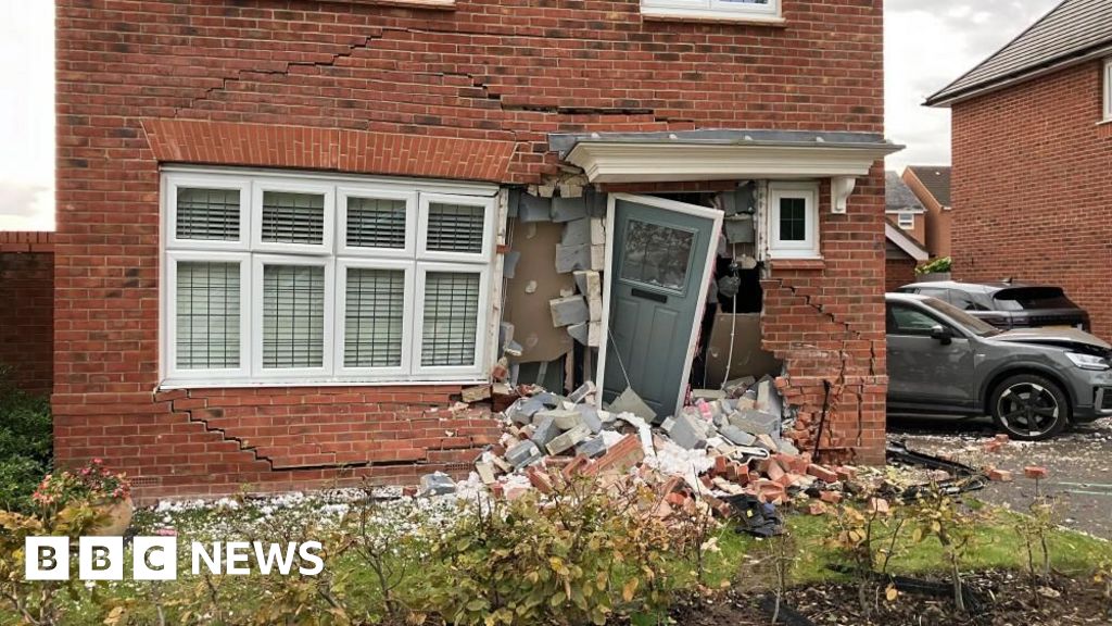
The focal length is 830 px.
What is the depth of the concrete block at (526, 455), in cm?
643.8
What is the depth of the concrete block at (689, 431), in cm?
666.0
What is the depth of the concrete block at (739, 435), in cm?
678.5
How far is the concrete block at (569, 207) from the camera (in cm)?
701.2
